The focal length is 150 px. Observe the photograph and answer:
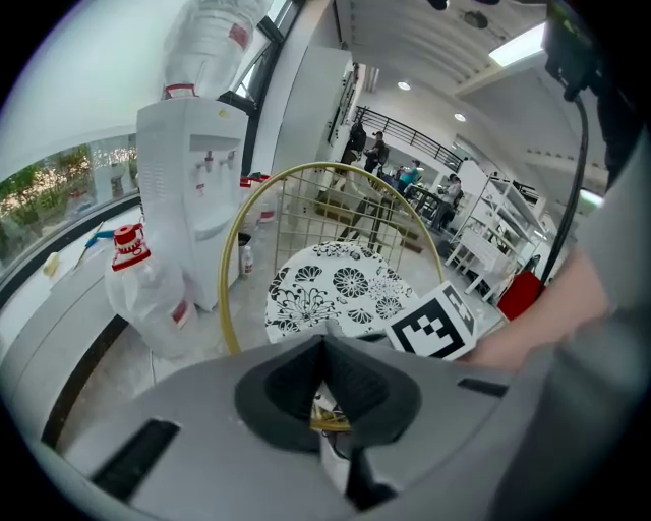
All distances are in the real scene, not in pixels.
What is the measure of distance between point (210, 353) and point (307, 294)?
59.7 cm

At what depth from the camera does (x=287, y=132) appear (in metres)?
1.165

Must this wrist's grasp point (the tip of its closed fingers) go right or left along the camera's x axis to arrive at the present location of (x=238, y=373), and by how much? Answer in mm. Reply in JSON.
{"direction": "left", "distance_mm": 46}

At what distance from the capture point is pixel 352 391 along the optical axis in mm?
73

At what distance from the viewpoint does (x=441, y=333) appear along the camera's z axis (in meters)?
0.108

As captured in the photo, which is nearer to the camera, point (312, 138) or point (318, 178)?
point (312, 138)

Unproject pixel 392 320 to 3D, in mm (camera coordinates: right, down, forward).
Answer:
(67, 57, 138)

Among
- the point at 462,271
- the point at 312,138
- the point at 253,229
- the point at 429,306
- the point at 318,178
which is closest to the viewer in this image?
the point at 429,306

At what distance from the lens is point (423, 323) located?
0.120 meters

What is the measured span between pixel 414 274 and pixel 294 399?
6.609 feet

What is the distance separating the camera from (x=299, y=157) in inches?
50.40

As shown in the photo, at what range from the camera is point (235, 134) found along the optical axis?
400 mm

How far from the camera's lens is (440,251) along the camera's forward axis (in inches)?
104.64

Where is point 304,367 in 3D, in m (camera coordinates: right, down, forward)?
(-0.011, 0.064, 0.081)

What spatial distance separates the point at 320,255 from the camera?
1.165ft

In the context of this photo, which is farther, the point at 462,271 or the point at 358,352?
the point at 462,271

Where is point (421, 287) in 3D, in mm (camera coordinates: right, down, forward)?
(1106, 287, 1552)

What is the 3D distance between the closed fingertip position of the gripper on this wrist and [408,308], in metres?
0.076

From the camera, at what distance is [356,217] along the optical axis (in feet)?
2.884

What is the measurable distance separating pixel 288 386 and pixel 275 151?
1.716 metres

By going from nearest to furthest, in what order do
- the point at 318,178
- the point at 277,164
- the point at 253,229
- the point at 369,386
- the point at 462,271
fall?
the point at 369,386, the point at 253,229, the point at 277,164, the point at 318,178, the point at 462,271

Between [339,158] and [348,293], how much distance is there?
254.4cm

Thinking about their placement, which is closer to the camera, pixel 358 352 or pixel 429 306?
pixel 358 352

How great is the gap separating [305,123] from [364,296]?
5.062 ft

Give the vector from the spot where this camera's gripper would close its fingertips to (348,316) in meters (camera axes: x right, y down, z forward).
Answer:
(0.048, 0.071, 0.225)

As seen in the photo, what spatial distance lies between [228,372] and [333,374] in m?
0.066

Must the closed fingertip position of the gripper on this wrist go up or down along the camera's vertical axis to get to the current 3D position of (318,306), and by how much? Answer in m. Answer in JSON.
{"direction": "down", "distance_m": 0.040}
